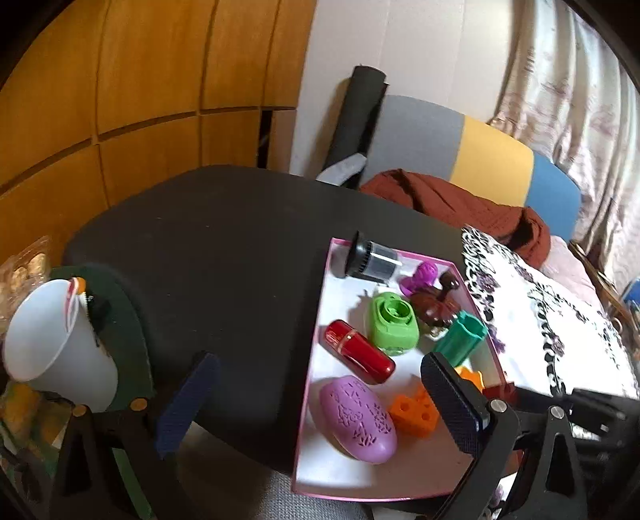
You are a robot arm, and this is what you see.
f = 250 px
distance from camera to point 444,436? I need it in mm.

161

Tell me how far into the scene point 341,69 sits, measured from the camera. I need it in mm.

981

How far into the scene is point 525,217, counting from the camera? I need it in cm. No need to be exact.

67

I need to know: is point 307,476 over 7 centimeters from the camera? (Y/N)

Y

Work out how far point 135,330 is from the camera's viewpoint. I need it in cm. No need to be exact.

21

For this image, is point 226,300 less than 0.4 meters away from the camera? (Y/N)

Y

